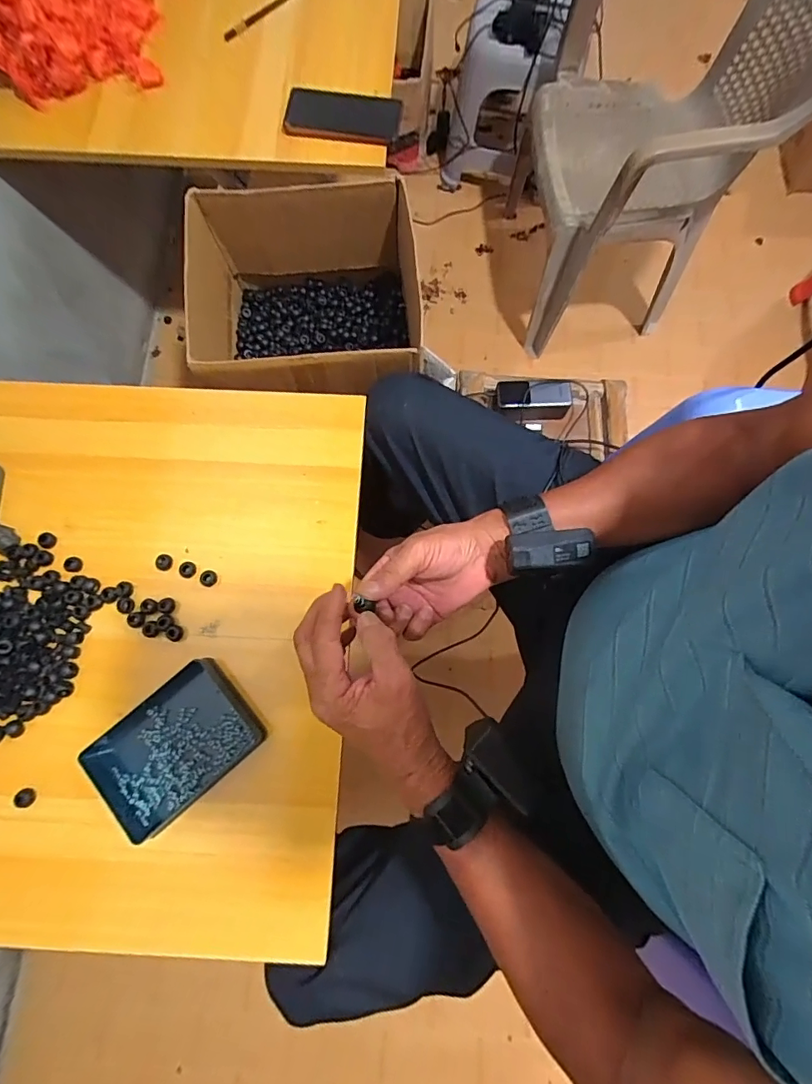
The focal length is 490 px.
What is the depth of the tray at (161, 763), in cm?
49.5
